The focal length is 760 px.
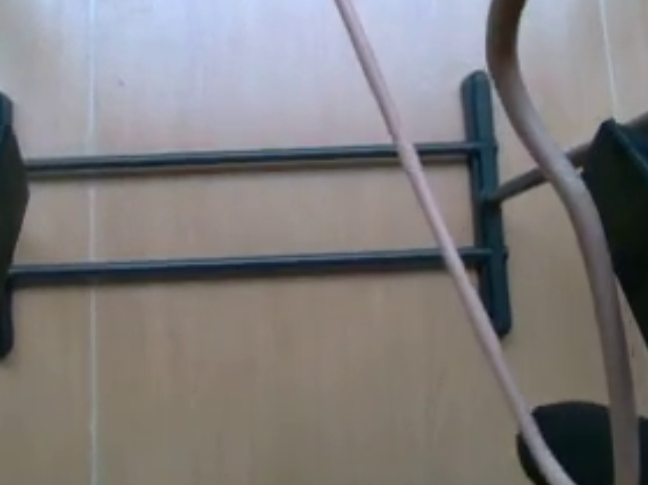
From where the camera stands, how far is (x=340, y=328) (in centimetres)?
113.8

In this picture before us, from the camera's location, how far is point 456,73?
118.3 cm

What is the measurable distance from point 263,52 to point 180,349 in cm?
46.9

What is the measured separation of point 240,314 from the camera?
1.123 meters

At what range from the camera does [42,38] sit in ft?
3.674

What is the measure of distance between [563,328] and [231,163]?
55.5 centimetres

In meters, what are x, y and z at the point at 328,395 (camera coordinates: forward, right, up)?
(1.129, 0.003, -0.221)

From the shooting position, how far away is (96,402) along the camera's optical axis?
1.091 m

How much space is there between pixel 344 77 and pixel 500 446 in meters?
0.594

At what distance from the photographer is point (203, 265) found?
1.108m

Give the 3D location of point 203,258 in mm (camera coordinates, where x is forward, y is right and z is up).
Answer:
(1117, -182, -23)

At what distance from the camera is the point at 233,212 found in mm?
1132

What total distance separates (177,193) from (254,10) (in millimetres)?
313

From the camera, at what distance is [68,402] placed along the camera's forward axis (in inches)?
42.78

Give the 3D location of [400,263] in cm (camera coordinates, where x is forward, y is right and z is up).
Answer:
(115.1, 11.0, -2.9)

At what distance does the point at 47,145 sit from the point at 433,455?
734 mm

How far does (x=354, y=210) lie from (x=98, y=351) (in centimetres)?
43.2

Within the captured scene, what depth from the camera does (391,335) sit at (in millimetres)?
1146
